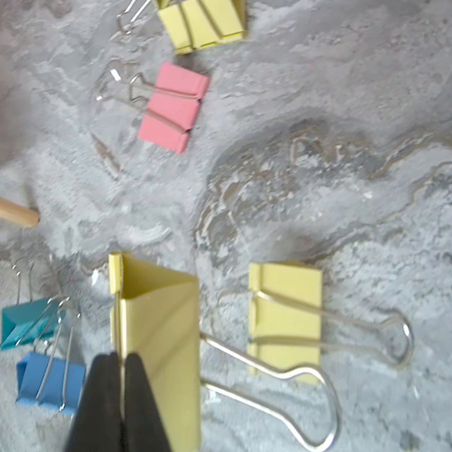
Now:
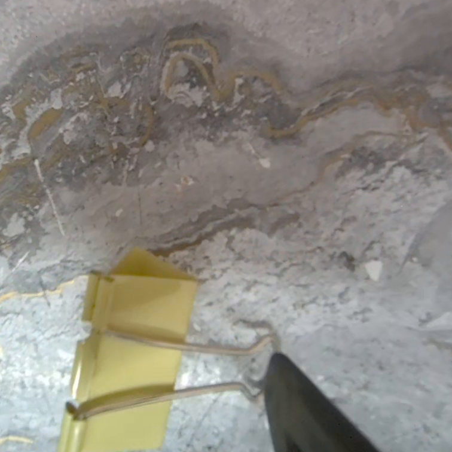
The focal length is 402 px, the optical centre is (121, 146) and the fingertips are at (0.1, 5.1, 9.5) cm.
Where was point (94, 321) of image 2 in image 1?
[254, 289]
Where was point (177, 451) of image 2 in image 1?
[348, 410]
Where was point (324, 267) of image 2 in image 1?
[432, 265]
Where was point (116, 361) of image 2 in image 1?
[273, 317]
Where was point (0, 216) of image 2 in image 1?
[215, 246]
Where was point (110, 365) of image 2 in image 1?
[269, 317]
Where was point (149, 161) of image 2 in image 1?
[291, 204]
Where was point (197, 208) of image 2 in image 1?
[327, 230]
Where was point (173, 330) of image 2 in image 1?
[309, 301]
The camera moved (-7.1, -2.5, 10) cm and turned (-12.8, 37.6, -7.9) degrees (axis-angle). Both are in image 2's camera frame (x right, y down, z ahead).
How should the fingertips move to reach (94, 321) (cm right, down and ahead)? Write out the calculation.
Match in image 1: (254, 289)
Lens distortion: small
Without the rotation = (254, 289) rotated by (12.8, -37.6, 7.9) degrees = (-34, 190)
Shift in y = 190 − 321 = -131 px
Pixels from centre = 190 − 146 = 44 px
Depth = (focal length × move down − pixels from centre × move ahead) / shift = (402 × (-2.5) − 44 × 10) / (-131) = (-1005 − 440) / (-131) = -1445 / (-131) = 11.0 cm
Right of the camera ≈ -0.7 cm
Down from the camera ≈ 4.5 cm
From the fingertips = (right, down, depth) − fingertips = (-0.7, 4.5, 11.0) − (0.1, 5.1, 9.5) = (-0.8, -0.6, 1.5) cm
Is that point where the fingertips would close? no
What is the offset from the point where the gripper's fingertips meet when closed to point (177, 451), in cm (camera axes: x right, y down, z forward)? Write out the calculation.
Match in image 1: (348, 410)
Lens distortion: small
Without the rotation = (348, 410) rotated by (12.8, -37.6, 7.9) degrees = (31, 283)
Shift in y = 283 − 451 = -168 px
Pixels from centre = 283 − 146 = 137 px
Depth = (focal length × move down − pixels from centre × move ahead) / shift = (402 × (-2.5) − 137 × 10) / (-168) = (-1005 − 1370) / (-168) = -2375 / (-168) = 14.1 cm
Right of the camera ≈ 2.0 cm
Down from the camera ≈ 10.0 cm
From the fingertips = (right, down, depth) − fingertips = (2.0, 10.0, 14.1) − (0.1, 5.1, 9.5) = (1.9, 4.9, 4.6) cm
Is that point where the fingertips would close? no
